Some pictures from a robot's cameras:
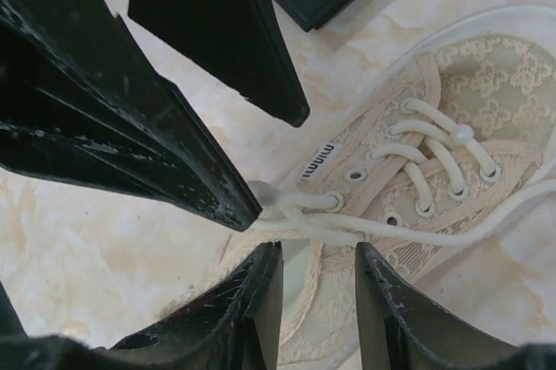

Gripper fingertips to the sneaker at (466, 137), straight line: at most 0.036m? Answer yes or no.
No
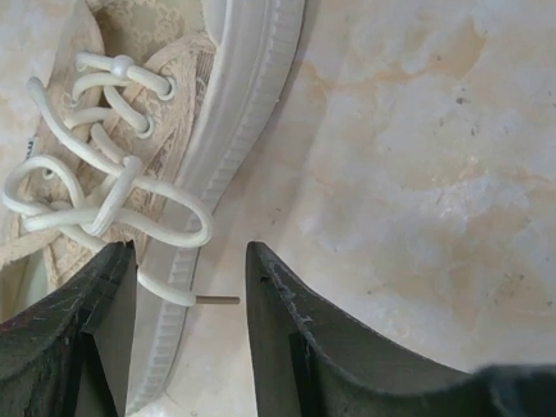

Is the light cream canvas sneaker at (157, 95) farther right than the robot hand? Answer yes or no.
No
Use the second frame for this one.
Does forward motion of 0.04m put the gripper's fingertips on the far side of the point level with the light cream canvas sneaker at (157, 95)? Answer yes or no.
No
